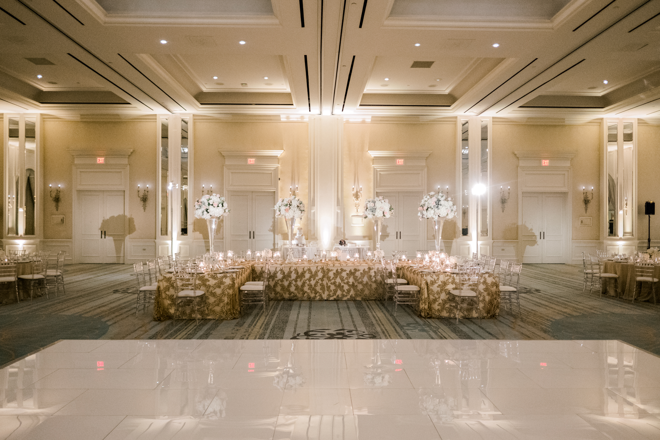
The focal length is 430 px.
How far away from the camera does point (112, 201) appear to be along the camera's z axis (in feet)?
47.3

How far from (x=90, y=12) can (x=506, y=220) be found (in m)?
12.9

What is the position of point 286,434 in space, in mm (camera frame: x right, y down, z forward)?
(-289, 1426, 2873)

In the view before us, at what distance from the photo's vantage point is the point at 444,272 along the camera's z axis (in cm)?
683

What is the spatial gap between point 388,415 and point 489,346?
232 centimetres

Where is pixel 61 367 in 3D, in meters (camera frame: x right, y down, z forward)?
(-2.62, 1.44, 4.21)

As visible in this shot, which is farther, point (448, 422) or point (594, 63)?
point (594, 63)

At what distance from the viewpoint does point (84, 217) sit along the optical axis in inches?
566

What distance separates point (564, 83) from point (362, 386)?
11.4 m

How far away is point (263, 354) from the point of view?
182 inches

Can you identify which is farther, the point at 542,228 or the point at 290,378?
the point at 542,228

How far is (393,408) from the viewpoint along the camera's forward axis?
3268mm

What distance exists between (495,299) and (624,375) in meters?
2.60

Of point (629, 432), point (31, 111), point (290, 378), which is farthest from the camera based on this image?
point (31, 111)

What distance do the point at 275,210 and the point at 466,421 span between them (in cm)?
1122

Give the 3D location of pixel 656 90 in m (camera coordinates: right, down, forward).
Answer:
(8.60, -3.42, 11.37)

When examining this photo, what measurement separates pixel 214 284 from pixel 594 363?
16.3 ft

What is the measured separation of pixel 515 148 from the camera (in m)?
14.5

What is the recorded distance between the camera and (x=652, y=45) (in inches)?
328

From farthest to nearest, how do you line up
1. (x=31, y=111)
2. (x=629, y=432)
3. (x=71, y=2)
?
1. (x=31, y=111)
2. (x=71, y=2)
3. (x=629, y=432)

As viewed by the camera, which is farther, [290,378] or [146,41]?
[146,41]

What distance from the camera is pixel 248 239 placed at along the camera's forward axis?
1429cm

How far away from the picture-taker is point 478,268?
6953mm
